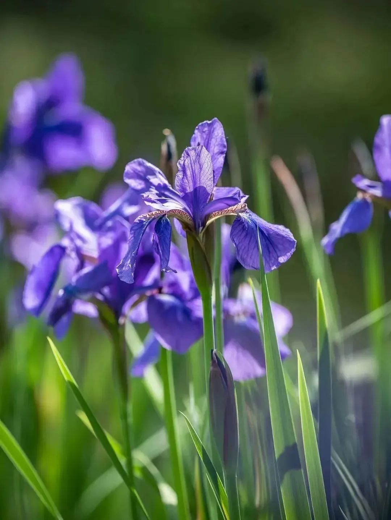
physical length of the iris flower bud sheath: 2.0 inches
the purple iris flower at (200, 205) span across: 3.1 inches
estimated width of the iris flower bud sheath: 0.4 inches
